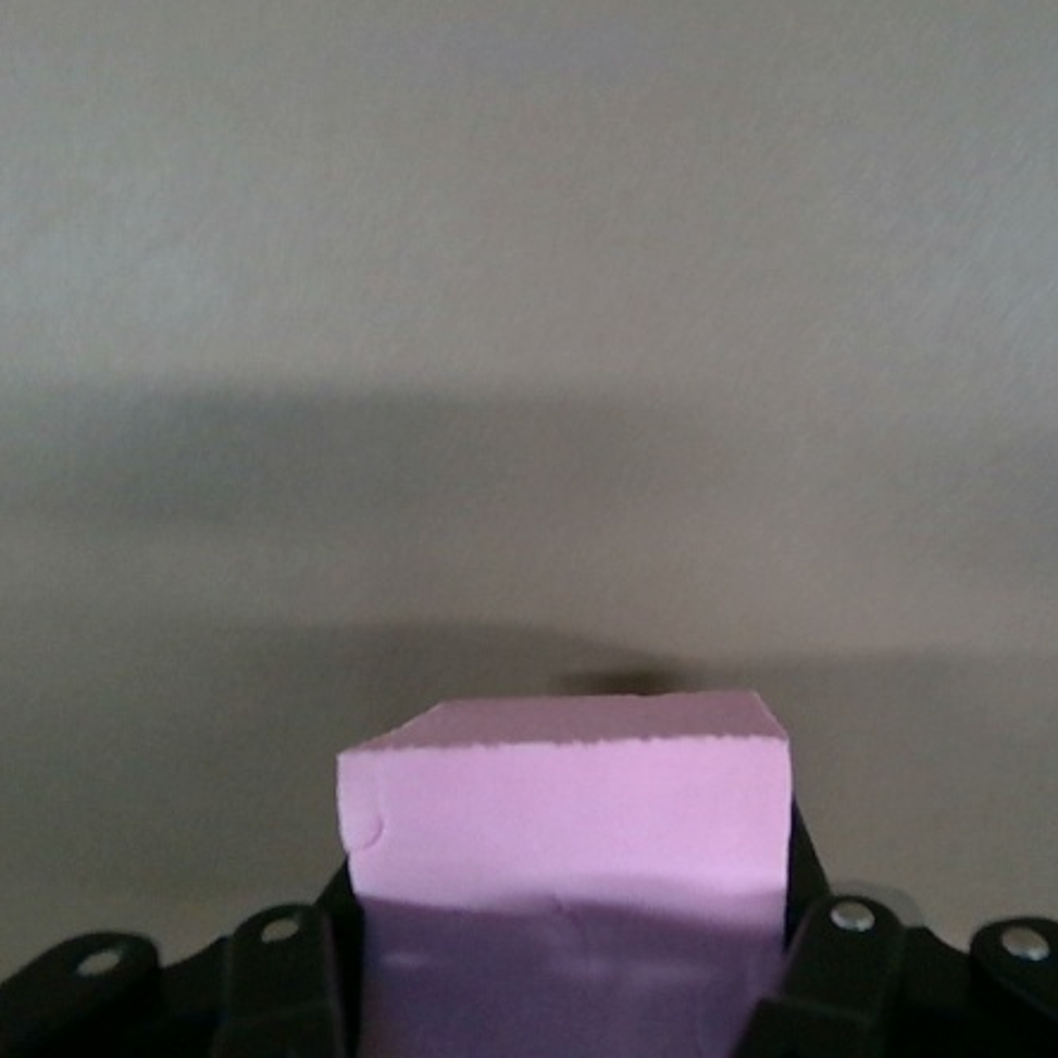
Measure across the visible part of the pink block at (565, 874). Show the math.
Real span: about 5.8 cm
Edges: (351, 874), (785, 874)
Apparent span = 785 - 351 = 434 px
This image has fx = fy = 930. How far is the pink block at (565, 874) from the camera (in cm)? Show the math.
Distance = focal length * real span / apparent span = 930 * 5.8 / 434 = 12.4 cm
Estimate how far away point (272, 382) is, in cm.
20.2
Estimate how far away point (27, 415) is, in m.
0.206
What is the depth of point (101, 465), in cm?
20.7
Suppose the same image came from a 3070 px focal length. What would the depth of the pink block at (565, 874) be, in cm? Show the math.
Distance = focal length * real span / apparent span = 3070 * 5.8 / 434 = 41.0 cm
